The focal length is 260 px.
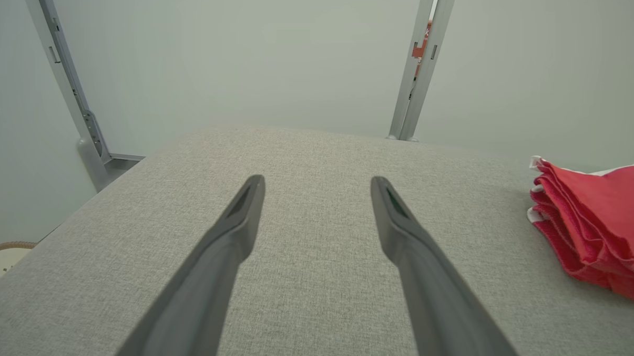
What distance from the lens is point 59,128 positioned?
55.4cm

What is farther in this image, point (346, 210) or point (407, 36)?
point (407, 36)

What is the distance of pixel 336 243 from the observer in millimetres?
244

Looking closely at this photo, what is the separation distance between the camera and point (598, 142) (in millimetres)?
732

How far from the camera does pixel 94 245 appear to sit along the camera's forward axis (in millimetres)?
232

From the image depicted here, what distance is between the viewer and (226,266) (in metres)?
0.071

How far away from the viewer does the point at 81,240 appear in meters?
0.237

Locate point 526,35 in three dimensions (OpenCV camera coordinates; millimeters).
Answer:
(510, -347, 602)

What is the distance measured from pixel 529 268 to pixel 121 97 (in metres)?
1.015

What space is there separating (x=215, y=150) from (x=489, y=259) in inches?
14.29

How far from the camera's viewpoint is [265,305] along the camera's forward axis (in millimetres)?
196

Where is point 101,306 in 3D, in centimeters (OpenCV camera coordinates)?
(-16.4, 9.8, 18.7)

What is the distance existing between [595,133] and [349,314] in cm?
96.8

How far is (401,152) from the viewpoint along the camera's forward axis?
41.2 centimetres

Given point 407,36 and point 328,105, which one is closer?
point 407,36

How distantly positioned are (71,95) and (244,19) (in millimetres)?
458

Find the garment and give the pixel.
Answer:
[600,226]

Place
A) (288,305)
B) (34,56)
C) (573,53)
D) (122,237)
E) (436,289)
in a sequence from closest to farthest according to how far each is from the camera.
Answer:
(436,289), (288,305), (122,237), (34,56), (573,53)
